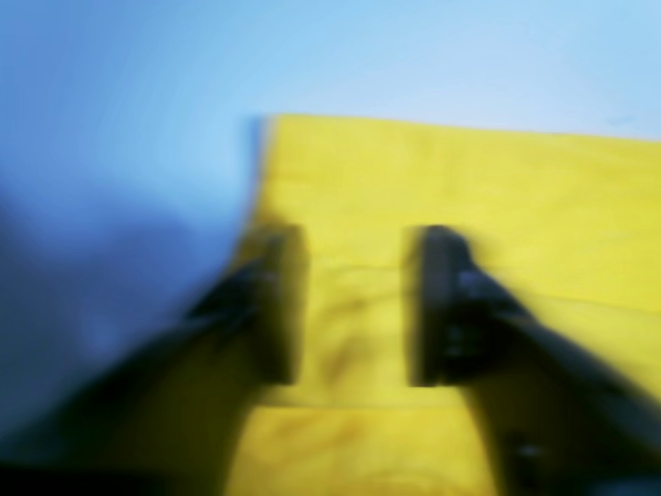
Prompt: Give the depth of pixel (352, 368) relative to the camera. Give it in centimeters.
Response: 16.4 centimeters

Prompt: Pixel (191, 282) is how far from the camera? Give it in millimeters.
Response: 194 millimeters

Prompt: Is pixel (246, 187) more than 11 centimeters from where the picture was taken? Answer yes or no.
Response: yes

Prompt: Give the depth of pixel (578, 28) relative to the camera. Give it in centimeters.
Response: 17.8 centimeters

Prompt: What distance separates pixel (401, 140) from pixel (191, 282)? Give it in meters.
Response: 0.127 meters

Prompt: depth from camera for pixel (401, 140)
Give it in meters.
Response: 0.184 meters

